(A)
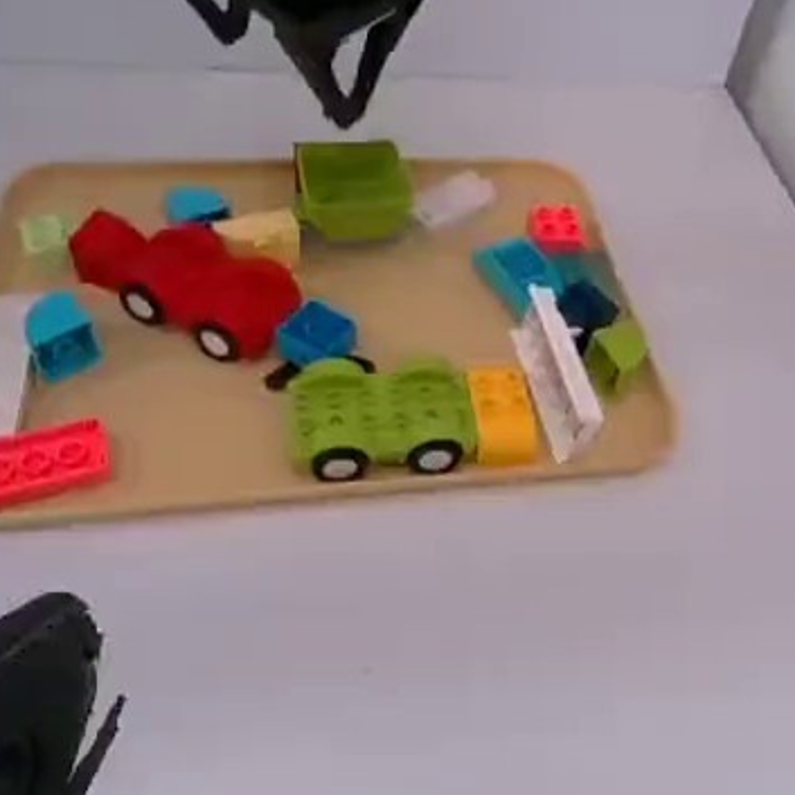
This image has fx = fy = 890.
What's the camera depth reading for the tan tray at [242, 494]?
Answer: 43.2 centimeters
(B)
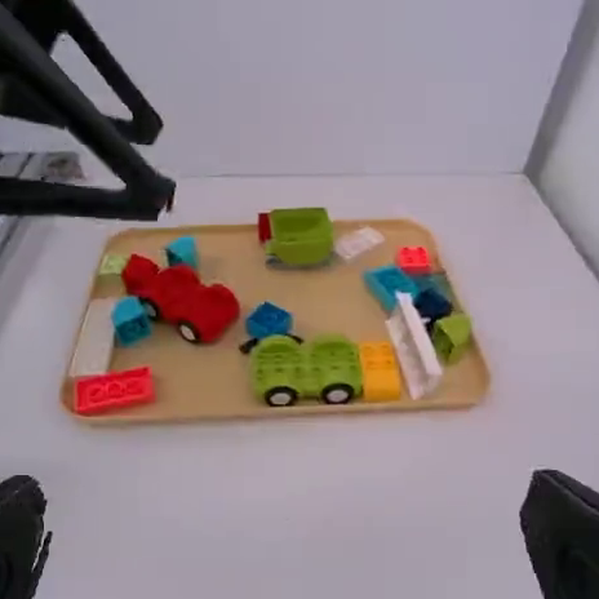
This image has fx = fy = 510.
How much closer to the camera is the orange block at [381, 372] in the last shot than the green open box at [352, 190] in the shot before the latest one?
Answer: 11.3 centimeters
